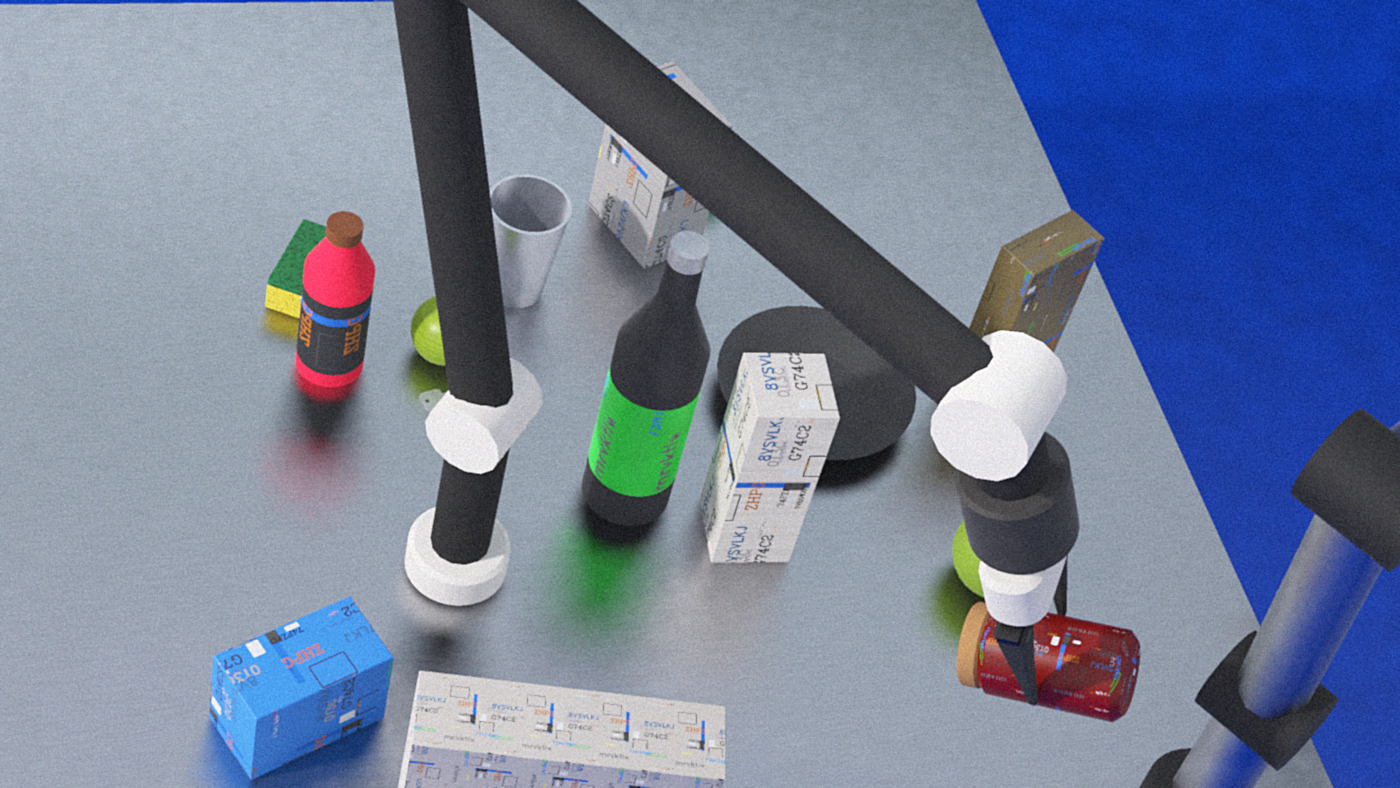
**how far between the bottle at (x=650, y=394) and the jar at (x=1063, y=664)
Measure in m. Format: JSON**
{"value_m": 0.42}

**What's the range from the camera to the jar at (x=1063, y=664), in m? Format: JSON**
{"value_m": 1.71}

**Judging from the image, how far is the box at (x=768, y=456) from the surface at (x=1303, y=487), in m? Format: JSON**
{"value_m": 0.51}

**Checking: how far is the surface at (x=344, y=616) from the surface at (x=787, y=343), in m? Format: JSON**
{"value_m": 0.56}

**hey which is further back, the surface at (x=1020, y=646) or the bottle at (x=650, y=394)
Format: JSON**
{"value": "bottle at (x=650, y=394)"}

